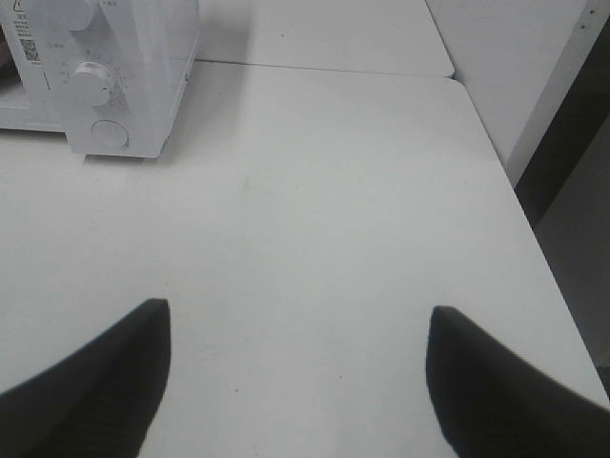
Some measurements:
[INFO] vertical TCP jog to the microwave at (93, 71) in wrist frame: up by 36 mm
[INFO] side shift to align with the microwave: left by 184 mm
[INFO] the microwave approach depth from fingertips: 353 mm
